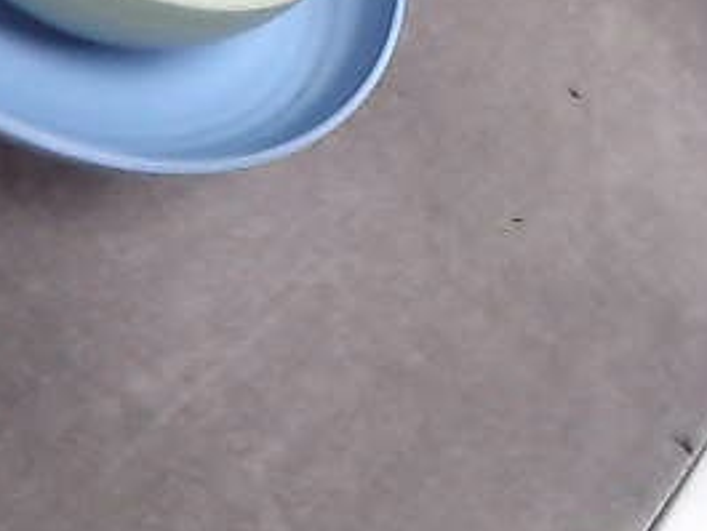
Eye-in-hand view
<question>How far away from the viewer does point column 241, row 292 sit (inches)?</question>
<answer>16.1</answer>
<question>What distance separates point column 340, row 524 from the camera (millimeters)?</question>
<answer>377</answer>
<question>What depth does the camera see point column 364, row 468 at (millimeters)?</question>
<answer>391</answer>
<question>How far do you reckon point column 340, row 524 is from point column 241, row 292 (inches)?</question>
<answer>3.4</answer>
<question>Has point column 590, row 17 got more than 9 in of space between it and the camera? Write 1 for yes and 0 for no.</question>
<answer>1</answer>
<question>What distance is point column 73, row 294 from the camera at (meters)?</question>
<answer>0.382</answer>
